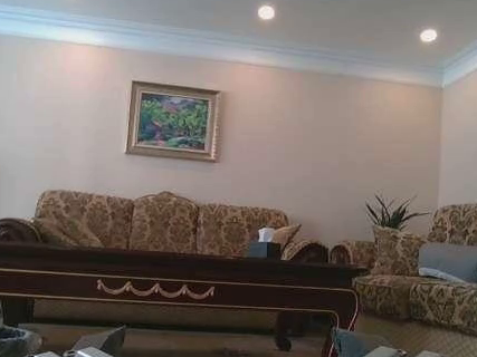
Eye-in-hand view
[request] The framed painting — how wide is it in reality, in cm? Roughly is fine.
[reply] It's about 77 cm across.
